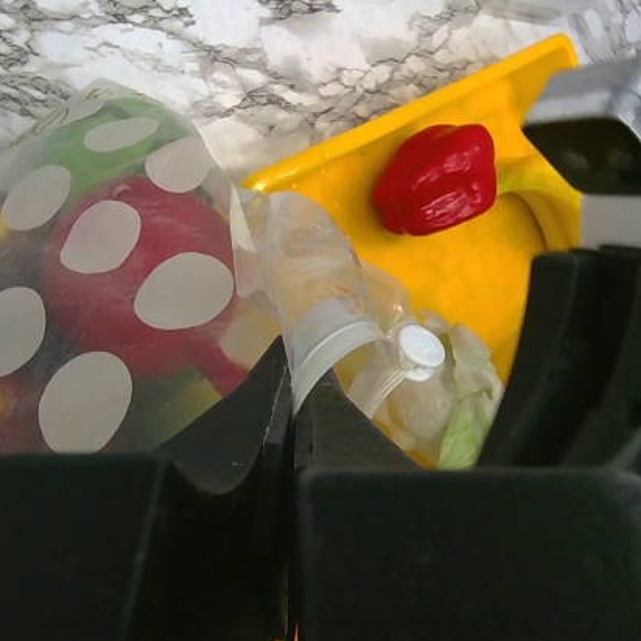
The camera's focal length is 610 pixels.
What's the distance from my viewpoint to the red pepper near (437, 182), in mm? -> 422
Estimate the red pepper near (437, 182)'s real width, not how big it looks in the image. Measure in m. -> 0.087
